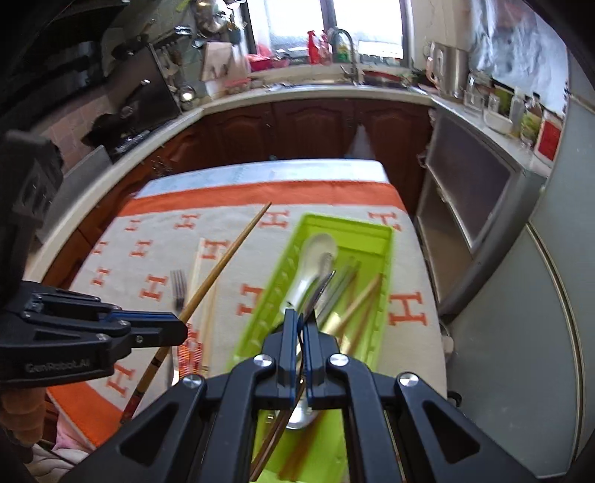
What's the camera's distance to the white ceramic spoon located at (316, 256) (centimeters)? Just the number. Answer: 28.4
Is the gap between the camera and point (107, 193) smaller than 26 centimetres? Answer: No
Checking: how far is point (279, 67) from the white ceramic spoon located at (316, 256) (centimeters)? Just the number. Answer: 149.2
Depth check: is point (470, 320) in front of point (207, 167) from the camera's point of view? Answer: Yes
